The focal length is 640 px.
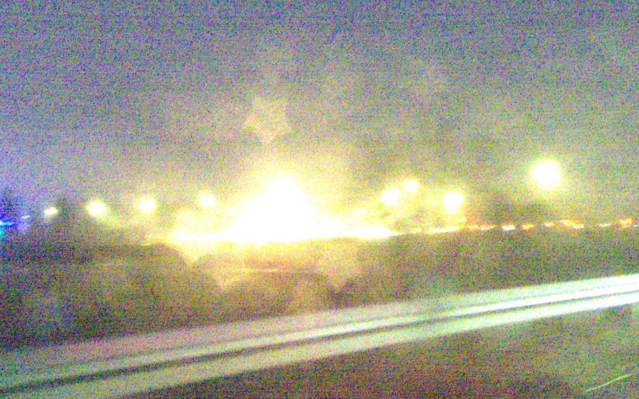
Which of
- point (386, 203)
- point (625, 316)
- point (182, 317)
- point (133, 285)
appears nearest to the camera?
point (625, 316)

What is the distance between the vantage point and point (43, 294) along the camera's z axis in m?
52.4

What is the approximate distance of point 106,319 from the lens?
39.0 meters

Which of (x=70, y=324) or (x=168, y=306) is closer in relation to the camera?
(x=70, y=324)

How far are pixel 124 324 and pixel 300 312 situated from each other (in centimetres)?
1150

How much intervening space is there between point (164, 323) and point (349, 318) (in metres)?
15.7

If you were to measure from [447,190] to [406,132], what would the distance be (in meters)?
8.33

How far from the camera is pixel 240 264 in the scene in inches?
3106

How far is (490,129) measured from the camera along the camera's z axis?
255 feet

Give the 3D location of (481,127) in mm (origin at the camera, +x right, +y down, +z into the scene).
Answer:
(18904, -8222, 77122)

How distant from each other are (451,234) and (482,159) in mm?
9263

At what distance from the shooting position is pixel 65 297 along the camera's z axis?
50533 millimetres

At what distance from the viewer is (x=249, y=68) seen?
6.92ft

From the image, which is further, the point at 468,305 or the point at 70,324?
the point at 70,324

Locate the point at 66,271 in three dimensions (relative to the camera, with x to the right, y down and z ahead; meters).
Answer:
(-29.18, 7.96, 70.90)

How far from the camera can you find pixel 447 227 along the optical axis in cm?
7264

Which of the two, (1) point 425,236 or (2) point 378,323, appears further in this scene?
(1) point 425,236

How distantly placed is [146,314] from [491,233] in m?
30.2

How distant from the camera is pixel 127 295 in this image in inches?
2047

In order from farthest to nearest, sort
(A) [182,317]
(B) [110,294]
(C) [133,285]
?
(C) [133,285] > (B) [110,294] > (A) [182,317]

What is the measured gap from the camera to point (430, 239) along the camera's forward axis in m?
76.6

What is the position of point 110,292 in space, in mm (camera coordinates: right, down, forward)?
(-18425, 7862, 54587)

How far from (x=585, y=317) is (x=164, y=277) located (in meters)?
60.4
